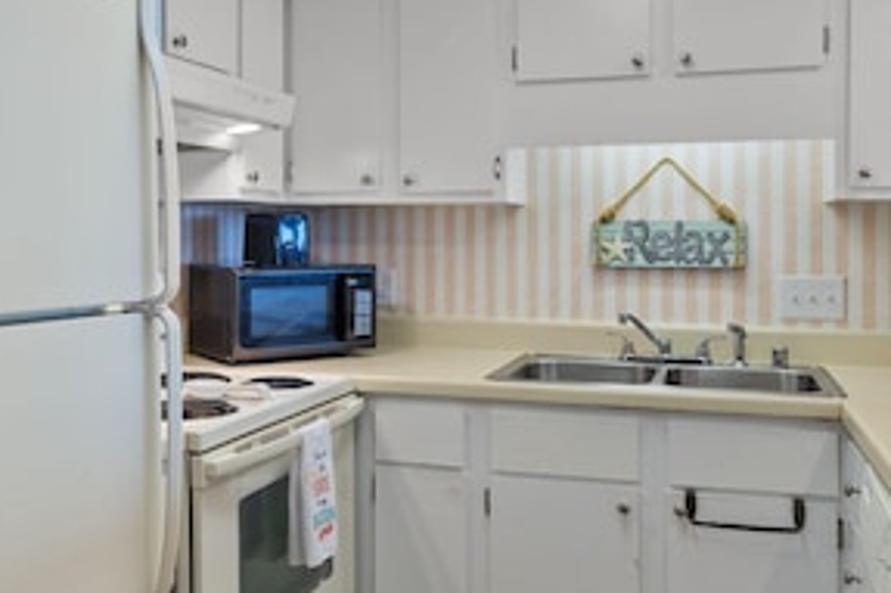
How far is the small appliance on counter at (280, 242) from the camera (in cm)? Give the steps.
Endpoints: (243, 239), (309, 239)
Real span ≈ 20.9 cm
Apparent span = 309 - 243 = 66 px
Focal length ≈ 950 px
Distance = focal length * real span / apparent span = 950 * 20.9 / 66 = 300.8 cm
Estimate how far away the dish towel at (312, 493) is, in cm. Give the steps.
Endpoints: (316, 419), (315, 568)
Real span ≈ 32.2 cm
Apparent span = sqrt((316 - 315)^2 + (568 - 419)^2) = 149 px
Distance = focal length * real span / apparent span = 950 * 32.2 / 149 = 205.3 cm
